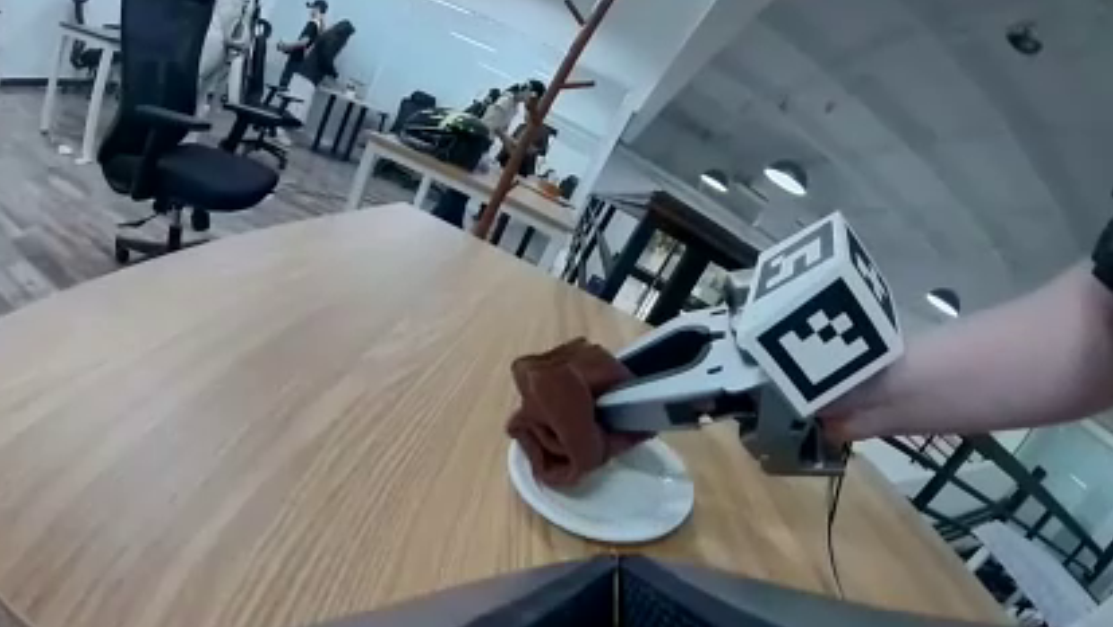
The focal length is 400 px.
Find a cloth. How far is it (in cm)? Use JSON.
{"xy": [563, 413], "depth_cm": 25.8}
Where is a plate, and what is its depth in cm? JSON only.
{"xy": [614, 501], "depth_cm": 28.2}
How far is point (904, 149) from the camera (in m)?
3.812
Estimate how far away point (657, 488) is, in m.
0.313
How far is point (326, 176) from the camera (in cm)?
352.4
